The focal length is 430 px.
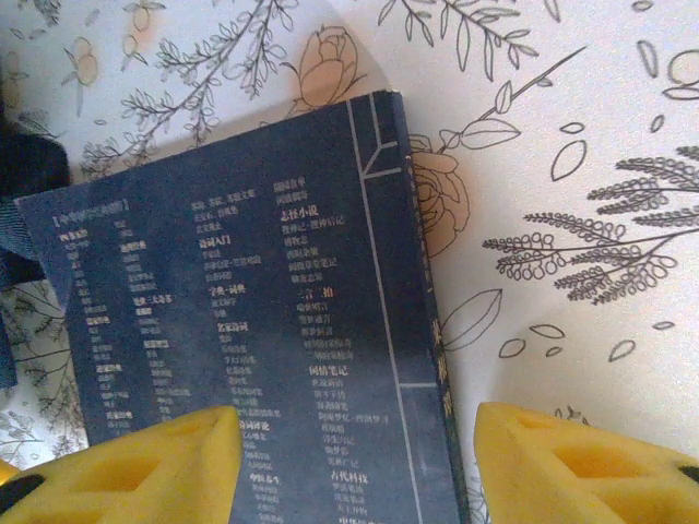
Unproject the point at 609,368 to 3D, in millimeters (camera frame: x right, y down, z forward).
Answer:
(53, 22, 88)

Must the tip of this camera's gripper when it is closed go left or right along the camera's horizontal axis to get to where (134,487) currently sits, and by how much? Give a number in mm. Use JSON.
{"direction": "left", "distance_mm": 39}

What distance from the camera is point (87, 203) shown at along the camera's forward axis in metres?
0.135

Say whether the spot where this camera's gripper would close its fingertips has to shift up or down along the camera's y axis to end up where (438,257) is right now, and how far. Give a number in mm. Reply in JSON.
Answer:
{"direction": "up", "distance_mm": 37}

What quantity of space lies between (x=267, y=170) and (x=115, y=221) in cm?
6.0

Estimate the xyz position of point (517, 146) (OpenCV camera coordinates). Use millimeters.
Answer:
(34, -24, 88)

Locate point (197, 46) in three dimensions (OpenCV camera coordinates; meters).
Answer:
(-0.044, -0.061, 0.120)

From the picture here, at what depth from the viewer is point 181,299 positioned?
0.126 meters

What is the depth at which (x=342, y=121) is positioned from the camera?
0.095m

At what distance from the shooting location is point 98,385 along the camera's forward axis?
0.489ft

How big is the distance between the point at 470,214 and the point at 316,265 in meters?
0.038

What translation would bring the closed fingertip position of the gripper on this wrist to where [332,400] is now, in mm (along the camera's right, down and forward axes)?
(-6, 0, 16)

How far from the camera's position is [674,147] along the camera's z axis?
77 millimetres

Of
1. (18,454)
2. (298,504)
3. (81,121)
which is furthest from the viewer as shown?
(18,454)

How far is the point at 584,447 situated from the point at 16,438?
0.836ft

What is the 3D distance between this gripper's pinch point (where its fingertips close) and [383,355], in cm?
1.7

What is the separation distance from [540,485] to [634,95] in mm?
70

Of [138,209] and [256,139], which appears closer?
[256,139]

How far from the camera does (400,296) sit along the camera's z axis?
0.316ft

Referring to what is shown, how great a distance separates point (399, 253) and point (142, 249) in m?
0.082

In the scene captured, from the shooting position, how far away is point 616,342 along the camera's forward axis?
0.086 meters

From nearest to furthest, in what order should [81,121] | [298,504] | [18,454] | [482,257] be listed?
[482,257], [298,504], [81,121], [18,454]

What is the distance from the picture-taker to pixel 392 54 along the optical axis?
9.7 centimetres

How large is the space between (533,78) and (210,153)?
0.261 feet

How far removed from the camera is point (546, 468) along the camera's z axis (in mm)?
63

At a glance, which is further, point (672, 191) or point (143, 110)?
point (143, 110)

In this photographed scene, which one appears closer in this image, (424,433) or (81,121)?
(424,433)
